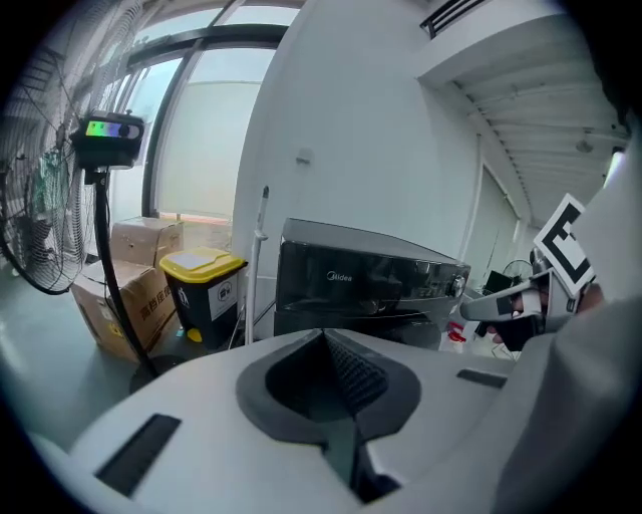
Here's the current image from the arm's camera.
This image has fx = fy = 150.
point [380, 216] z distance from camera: 106 cm
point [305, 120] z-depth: 75 cm
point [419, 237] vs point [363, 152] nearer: Point [363, 152]
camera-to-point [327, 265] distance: 25 cm
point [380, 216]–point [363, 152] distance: 47 cm
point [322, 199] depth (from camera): 93 cm
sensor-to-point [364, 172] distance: 93 cm
